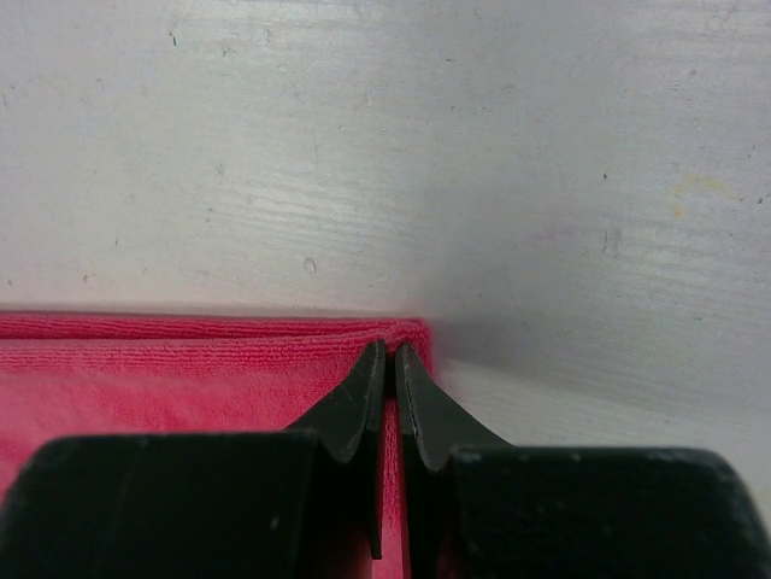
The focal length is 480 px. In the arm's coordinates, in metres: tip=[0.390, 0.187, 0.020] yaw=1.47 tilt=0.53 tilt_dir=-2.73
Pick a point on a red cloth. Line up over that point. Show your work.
Red cloth: pixel (78, 374)
Going straight down, the gripper lands at: (399, 339)
Offset right in the image ≈ -0.133 m
Offset up in the image ≈ -0.030 m
Image right, in the arm's axes = (cos(yaw), sin(yaw)) = (cos(1.47), sin(1.47)) = (0.101, 0.995)
Image up, in the arm's axes = (-sin(yaw), cos(yaw)) = (-0.995, 0.101)
Move = offset right × image right + offset up × image up = -0.133 × (0.101, 0.995) + (-0.030) × (-0.995, 0.101) = (0.016, -0.135) m
Target = tip + move = (0.390, 0.187) + (0.016, -0.135) = (0.406, 0.052) m
Length of the move = √(0.016² + (-0.135)²) = 0.136 m
Lined up already (within 0.02 m)? 0.136 ≥ 0.02, so no
